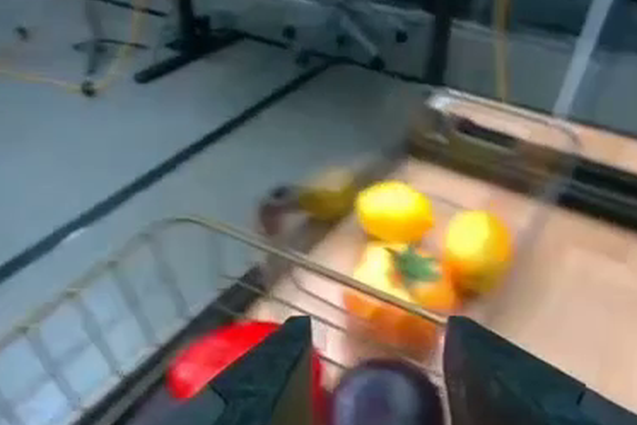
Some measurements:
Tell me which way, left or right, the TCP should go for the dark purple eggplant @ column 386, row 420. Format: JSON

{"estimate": "right"}

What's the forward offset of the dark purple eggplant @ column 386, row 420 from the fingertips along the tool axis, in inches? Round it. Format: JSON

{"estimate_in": 5}

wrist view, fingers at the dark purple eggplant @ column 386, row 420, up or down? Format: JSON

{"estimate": "down"}

